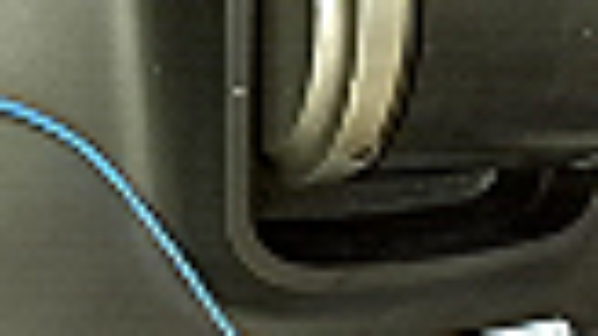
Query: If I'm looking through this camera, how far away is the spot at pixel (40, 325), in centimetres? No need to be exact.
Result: 25 centimetres
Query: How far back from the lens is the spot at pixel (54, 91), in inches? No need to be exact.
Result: 10 inches
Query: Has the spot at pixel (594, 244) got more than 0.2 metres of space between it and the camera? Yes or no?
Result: yes
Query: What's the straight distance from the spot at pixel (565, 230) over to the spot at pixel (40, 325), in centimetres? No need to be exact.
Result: 24 centimetres
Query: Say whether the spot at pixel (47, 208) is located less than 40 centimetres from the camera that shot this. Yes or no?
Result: yes
